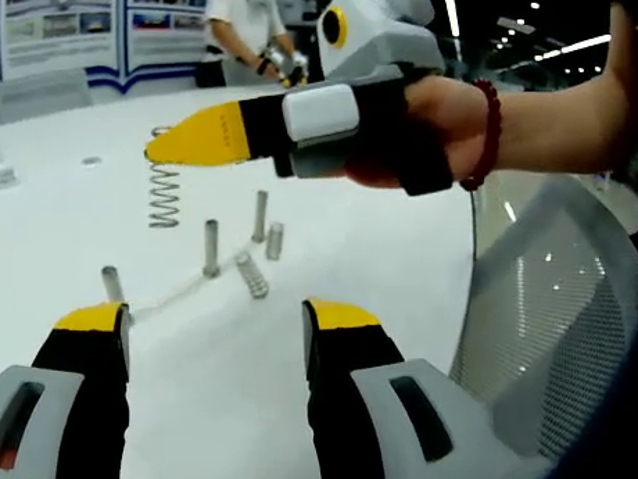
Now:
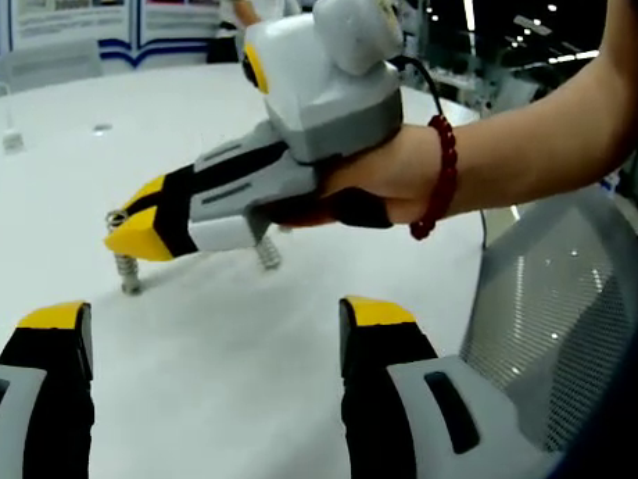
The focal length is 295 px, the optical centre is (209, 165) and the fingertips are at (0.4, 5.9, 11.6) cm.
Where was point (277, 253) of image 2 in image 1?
[265, 283]
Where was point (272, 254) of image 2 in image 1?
[260, 284]
